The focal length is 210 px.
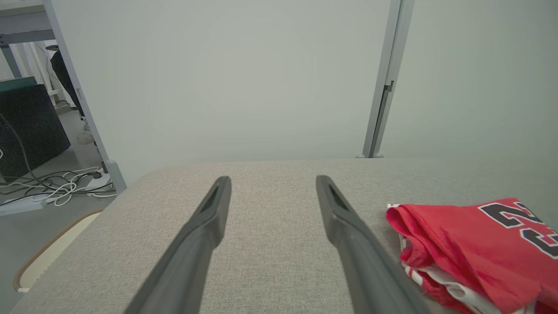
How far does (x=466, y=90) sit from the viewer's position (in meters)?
0.711

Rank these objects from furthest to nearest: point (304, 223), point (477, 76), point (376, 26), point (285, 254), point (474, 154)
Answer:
point (474, 154) > point (477, 76) > point (376, 26) > point (304, 223) > point (285, 254)

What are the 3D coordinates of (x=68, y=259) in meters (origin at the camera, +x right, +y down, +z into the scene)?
(-0.290, 0.127, 0.275)

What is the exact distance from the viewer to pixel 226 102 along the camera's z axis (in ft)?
2.367

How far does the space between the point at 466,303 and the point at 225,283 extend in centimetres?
23.8

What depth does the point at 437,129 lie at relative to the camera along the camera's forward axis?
2.556 ft

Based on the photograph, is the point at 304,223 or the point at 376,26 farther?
the point at 376,26

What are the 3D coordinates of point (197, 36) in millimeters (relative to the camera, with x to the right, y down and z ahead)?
(-246, -393, 625)

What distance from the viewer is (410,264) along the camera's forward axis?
0.227 m

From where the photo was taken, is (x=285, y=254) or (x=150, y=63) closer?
(x=285, y=254)

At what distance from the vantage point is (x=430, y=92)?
2.349 feet

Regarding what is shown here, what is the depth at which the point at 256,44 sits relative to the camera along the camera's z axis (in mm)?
641

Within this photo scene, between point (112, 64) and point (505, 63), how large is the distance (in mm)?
1291

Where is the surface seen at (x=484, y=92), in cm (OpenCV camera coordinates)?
(71.9, -26.2, 71.2)

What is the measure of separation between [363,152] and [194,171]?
627 millimetres

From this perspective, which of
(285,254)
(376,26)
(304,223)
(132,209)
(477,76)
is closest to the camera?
(285,254)

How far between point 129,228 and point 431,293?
1.320 feet

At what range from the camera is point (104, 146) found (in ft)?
2.599

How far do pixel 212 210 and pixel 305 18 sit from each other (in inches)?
27.73

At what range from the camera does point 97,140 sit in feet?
2.483

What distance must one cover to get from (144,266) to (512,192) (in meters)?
0.617

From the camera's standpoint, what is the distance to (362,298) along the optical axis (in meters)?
0.060

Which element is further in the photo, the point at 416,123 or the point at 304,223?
the point at 416,123
